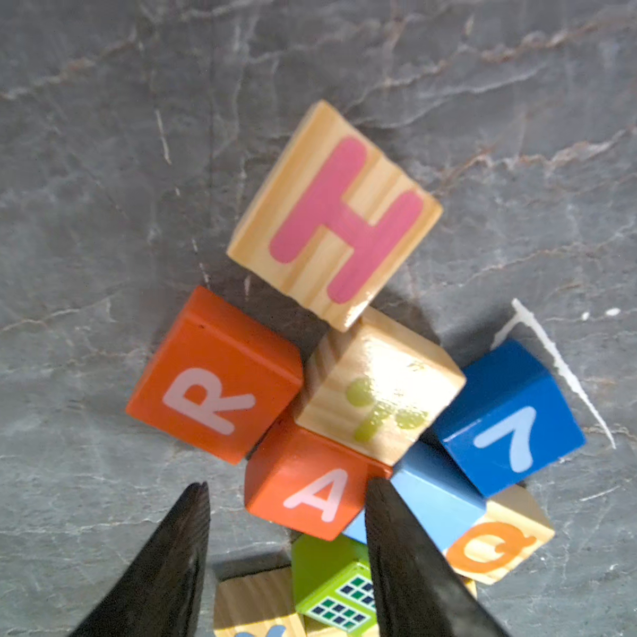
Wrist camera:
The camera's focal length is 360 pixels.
With only leftward moves allowed in the camera's view, which of the bare wooden block at <254, 604> or the blue block at <505, 430> should be moved to close the gap between them? the blue block
Sweeping the gripper from the image's right edge toward its left edge, which object does it meet first, the blue block at <505, 430> or the green block at <332, 576>? the blue block
